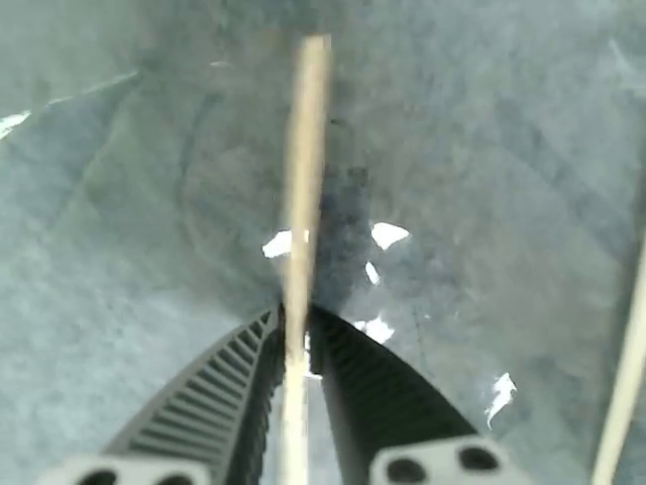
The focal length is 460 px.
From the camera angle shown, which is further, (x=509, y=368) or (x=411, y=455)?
(x=509, y=368)

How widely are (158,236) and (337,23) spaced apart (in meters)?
0.074

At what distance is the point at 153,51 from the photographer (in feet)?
0.346

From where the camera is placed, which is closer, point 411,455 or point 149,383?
point 411,455

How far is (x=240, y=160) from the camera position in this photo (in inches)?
4.82

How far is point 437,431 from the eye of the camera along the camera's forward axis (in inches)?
3.26

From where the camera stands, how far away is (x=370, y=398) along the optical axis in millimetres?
93

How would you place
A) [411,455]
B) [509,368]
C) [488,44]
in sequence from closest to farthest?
1. [411,455]
2. [488,44]
3. [509,368]

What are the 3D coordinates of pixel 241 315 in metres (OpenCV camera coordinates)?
(-0.023, 0.024, 0.143)

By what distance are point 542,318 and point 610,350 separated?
28 mm

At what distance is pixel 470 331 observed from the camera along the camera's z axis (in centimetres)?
14.6

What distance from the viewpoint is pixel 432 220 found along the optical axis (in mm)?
133

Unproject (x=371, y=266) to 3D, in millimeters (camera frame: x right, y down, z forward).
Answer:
(17, 8, 140)

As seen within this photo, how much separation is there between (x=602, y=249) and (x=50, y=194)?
0.502 ft

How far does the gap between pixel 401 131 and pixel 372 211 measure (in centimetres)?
2.4

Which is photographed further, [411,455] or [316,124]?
[316,124]

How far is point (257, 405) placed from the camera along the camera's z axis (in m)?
0.098

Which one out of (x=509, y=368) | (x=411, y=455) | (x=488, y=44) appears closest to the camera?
(x=411, y=455)

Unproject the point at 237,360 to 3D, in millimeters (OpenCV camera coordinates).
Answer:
(-17, 27, 103)

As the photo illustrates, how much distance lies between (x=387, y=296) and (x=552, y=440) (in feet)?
0.285

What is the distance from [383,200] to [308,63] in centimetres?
4.2

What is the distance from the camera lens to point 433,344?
0.487ft

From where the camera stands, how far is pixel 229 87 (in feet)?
0.367
